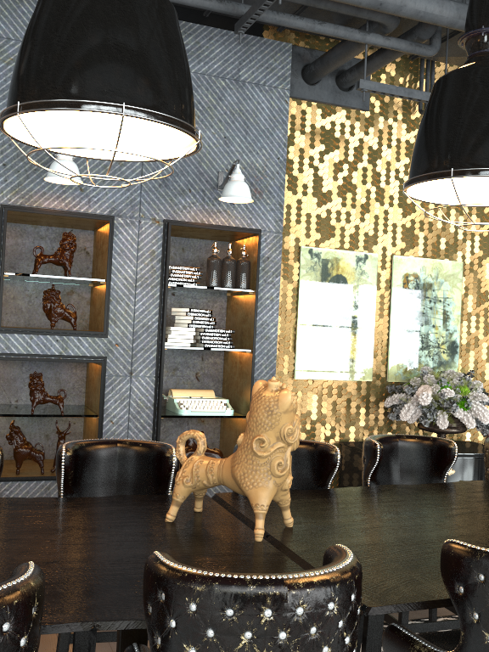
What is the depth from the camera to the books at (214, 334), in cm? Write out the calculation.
Edge pixels: (198, 332), (233, 332)
Real size across the view ≈ 26.2 cm
Size in the image = 233 - 198 = 35 px
Focal length ≈ 750 px
Depth = focal length · real size / size in the image = 750 · 26.2 / 35 = 561.4 cm
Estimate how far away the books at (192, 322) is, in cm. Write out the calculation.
Edge pixels: (174, 322), (215, 323)
Real size across the view ≈ 30.7 cm
Size in the image = √((215 - 174)² + (323 - 322)²) = 41 px
Depth = focal length · real size / size in the image = 750 · 30.7 / 41 = 561.6 cm
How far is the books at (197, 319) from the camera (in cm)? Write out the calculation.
Edge pixels: (174, 318), (214, 318)
Real size across the view ≈ 29.5 cm
Size in the image = 214 - 174 = 40 px
Depth = focal length · real size / size in the image = 750 · 29.5 / 40 = 553.1 cm
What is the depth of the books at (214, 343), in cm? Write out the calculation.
Edge pixels: (199, 342), (232, 342)
Real size across the view ≈ 24.8 cm
Size in the image = 232 - 199 = 33 px
Depth = focal length · real size / size in the image = 750 · 24.8 / 33 = 563.6 cm
